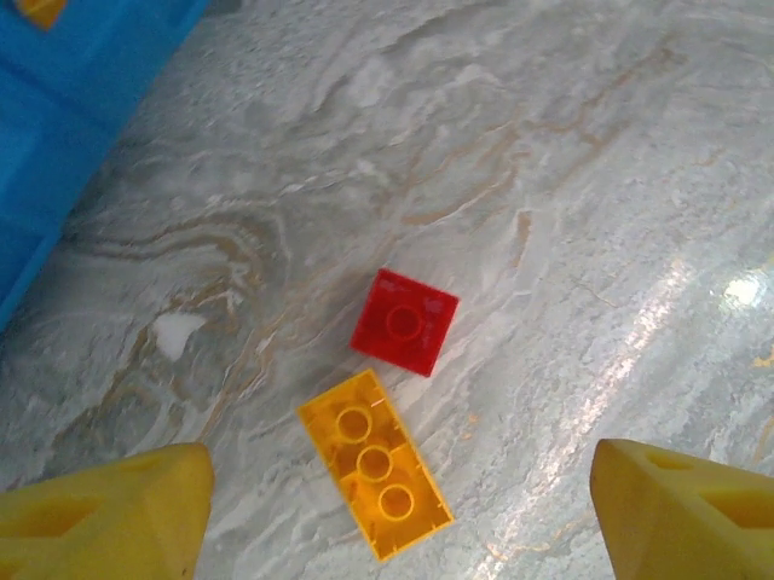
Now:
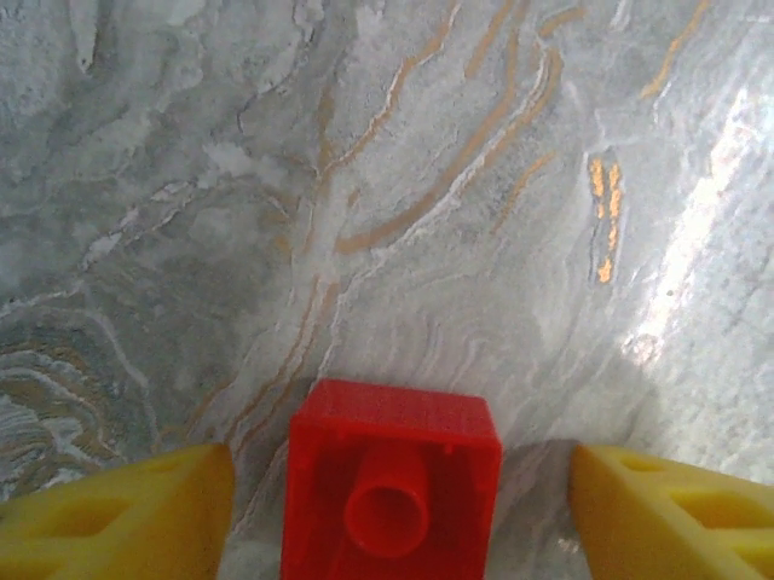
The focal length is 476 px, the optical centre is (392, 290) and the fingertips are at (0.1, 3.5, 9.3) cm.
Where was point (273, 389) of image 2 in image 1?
[354, 276]
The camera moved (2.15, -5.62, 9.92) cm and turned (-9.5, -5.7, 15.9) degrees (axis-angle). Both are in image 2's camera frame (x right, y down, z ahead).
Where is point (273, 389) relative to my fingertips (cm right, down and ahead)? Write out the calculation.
Match in image 1: (354, 276)
Lens distortion: small
Without the rotation = (354, 276) rotated by (9.5, 5.7, -15.9) degrees = (387, 202)
Disparity in y = 202 - 389 = -187 px
Pixels from centre = 202 - 290 = -88 px
Depth = (focal length * move down - pixels from centre * move ahead) / disparity = (476 * (-5.62) - (-88) * 9.92) / (-187) = (-2675.12 - (-872.96)) / (-187) = -1802.16 / (-187) = 9.6 cm
Right of the camera = (x - centre x) * depth / focal length = (273 - 392) * 9.6 / 476 = -2.4 cm
Down from the camera = (y - centre y) * depth / focal length = (389 - 290) * 9.6 / 476 = 2.0 cm
From the fingertips = (right, down, depth) - fingertips = (-2.4, 2.0, 9.6) - (0.1, 3.5, 9.3) = (-2.5, -1.5, 0.3) cm
Would closing now pinch that exact spot? maybe
